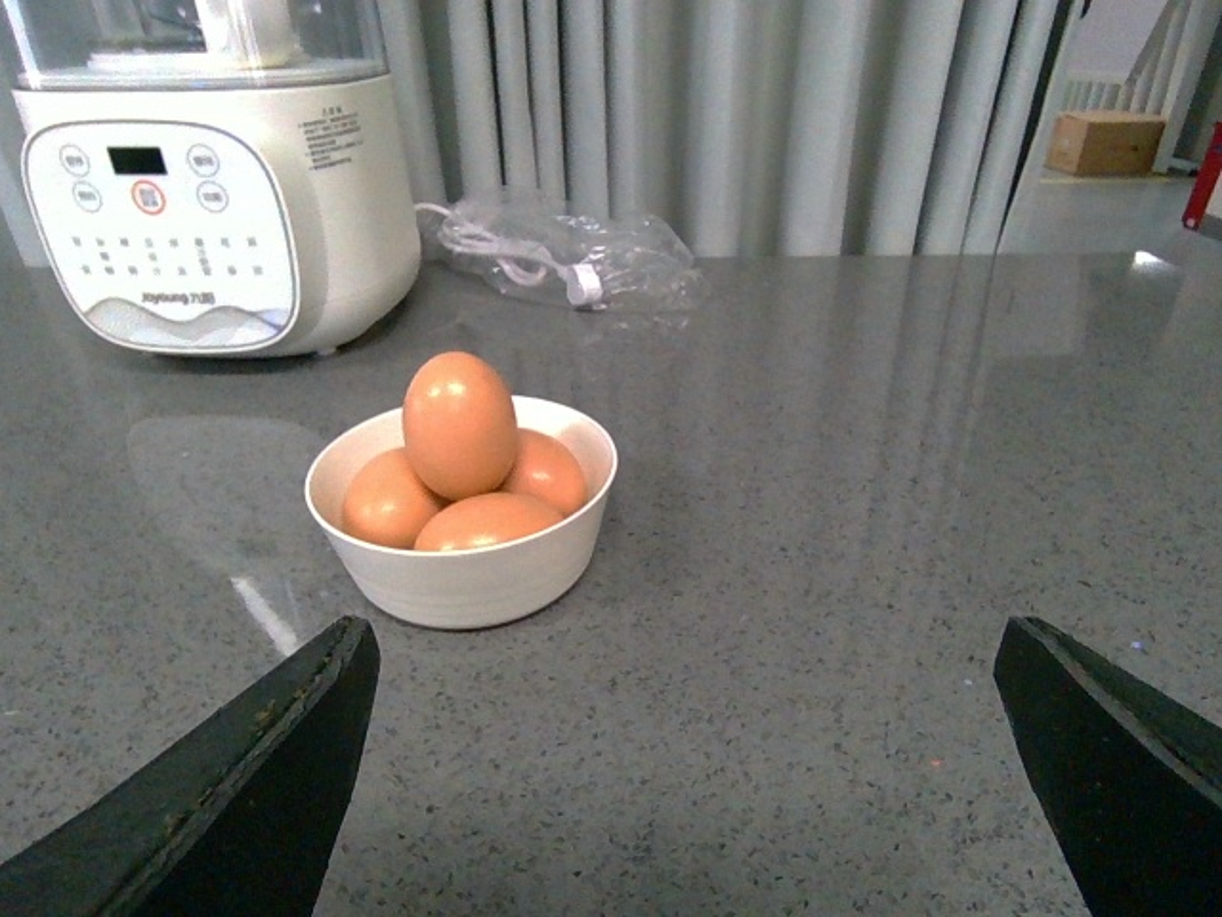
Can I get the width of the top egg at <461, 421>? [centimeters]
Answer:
4.0 centimeters
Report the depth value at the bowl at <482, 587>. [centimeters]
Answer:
25.5 centimeters
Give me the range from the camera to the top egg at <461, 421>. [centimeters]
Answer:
26.8 centimeters
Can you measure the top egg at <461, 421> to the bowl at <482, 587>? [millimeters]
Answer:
59 millimeters
